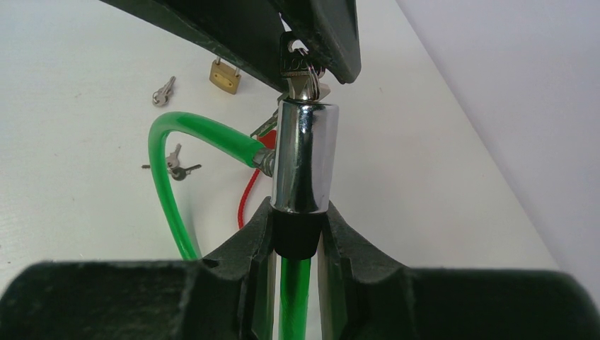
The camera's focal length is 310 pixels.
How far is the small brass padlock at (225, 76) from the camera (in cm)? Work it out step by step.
Physical size ~ 3.9 cm
Edge pixels: (210, 67), (238, 84)
Size in the image = sqrt((238 - 210)**2 + (84 - 67)**2) = 33 px
Depth = focal length * physical size / size in the image = 310 * 3.9 / 33 = 36.6 cm
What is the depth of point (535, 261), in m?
0.473
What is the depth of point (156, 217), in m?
0.294
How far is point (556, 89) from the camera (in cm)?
46.0
